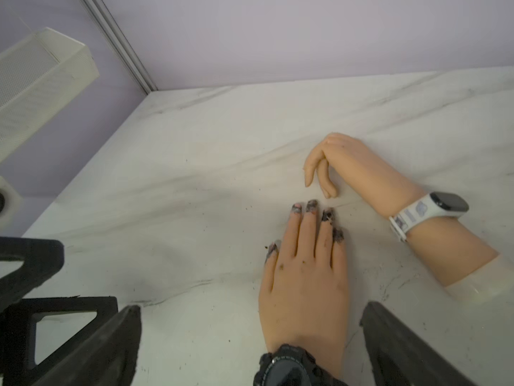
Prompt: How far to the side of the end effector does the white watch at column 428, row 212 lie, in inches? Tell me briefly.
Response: Roughly 5.6 inches right.

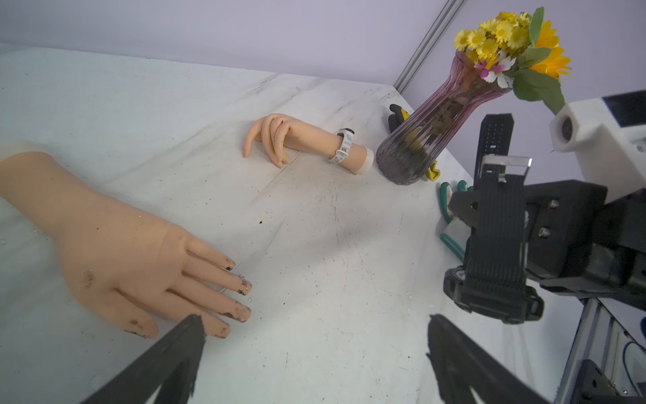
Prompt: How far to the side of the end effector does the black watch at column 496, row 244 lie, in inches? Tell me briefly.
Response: Roughly 5.2 inches right.

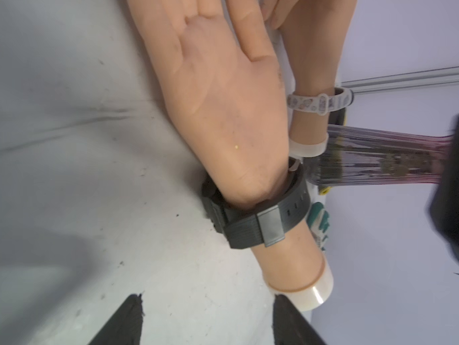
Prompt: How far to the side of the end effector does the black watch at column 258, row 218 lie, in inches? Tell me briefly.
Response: Roughly 1.1 inches right.

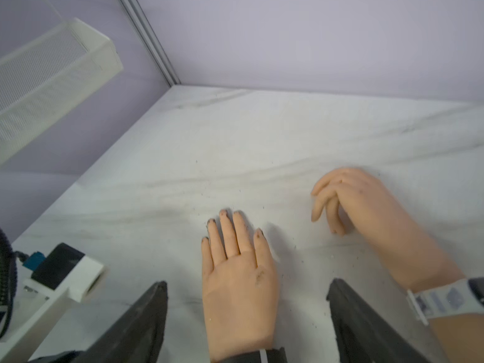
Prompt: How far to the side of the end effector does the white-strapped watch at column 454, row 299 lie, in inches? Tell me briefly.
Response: Roughly 5.3 inches right.

